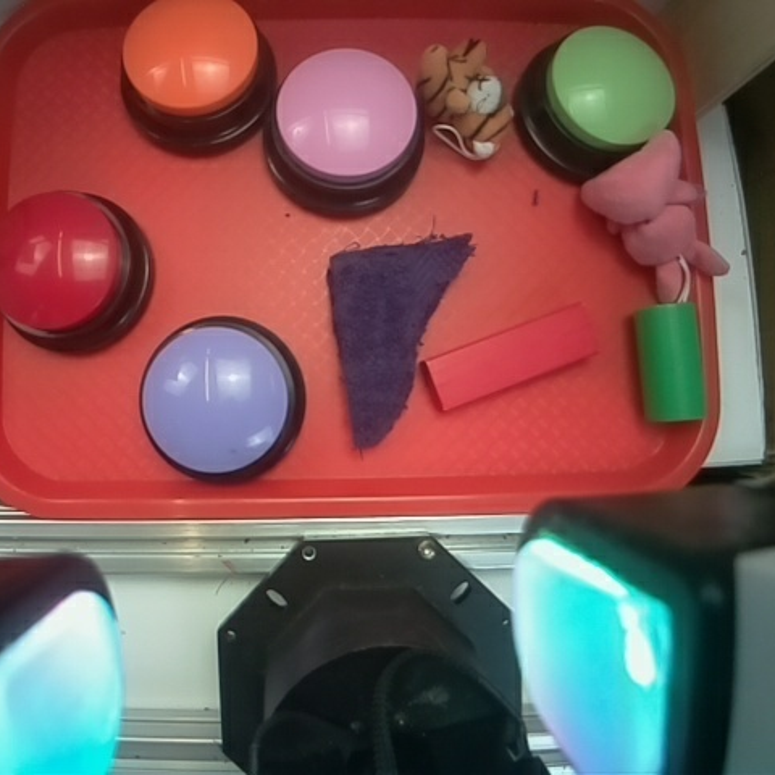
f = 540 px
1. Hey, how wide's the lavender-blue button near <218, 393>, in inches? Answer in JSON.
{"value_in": 3.2}
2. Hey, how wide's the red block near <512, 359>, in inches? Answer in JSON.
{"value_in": 1.1}
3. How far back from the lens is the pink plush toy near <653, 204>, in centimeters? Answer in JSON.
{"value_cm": 25.8}
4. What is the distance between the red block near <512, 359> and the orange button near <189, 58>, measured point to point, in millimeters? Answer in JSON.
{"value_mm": 229}
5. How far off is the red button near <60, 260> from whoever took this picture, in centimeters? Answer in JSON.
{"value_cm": 25.9}
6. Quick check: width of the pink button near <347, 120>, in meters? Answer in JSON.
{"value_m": 0.073}
